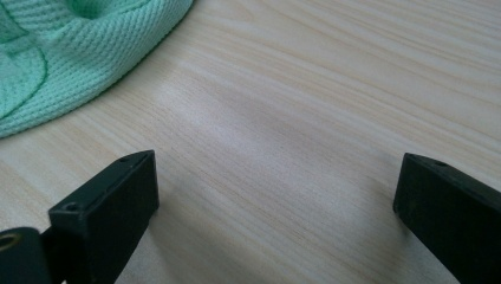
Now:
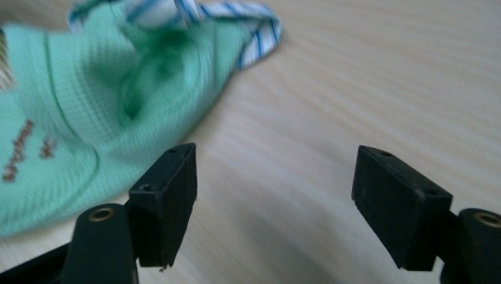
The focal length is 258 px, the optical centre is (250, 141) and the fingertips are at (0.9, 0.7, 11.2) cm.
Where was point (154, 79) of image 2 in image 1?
out of view
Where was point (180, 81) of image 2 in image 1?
out of view
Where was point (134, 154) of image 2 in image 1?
[89, 44]
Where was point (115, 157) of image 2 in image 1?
[65, 49]
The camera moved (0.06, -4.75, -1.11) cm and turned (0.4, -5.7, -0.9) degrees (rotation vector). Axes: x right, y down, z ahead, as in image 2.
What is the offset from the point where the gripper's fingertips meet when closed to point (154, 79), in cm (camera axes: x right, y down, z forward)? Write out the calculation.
In image 1: out of view, so can't triangulate
Depth ≈ 16.4 cm
Right of the camera = (x − centre x) × depth / focal length = (154 − 250) × 16.4 / 258 = -6.1 cm
Down from the camera = (y − centre y) × depth / focal length = (79 − 141) × 16.4 / 258 = -3.9 cm
From the fingertips = (right, down, depth) − fingertips = (-6.1, -3.9, 16.4) − (0.9, 0.7, 11.2) = (-7.0, -4.6, 5.2) cm
Between the fingers? no
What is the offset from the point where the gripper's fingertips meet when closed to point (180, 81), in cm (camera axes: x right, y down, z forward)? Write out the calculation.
In image 1: out of view, so can't triangulate
Depth ≈ 16.4 cm
Right of the camera = (x − centre x) × depth / focal length = (180 − 250) × 16.4 / 258 = -4.4 cm
Down from the camera = (y − centre y) × depth / focal length = (81 − 141) × 16.4 / 258 = -3.8 cm
From the fingertips = (right, down, depth) − fingertips = (-4.4, -3.8, 16.4) − (0.9, 0.7, 11.2) = (-5.3, -4.5, 5.2) cm
Between the fingers? no
